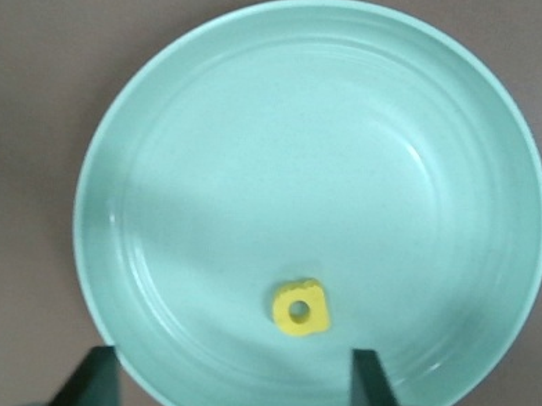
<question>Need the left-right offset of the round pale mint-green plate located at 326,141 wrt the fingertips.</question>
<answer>right 35 mm</answer>
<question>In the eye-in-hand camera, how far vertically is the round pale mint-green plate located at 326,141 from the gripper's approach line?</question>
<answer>up 67 mm</answer>
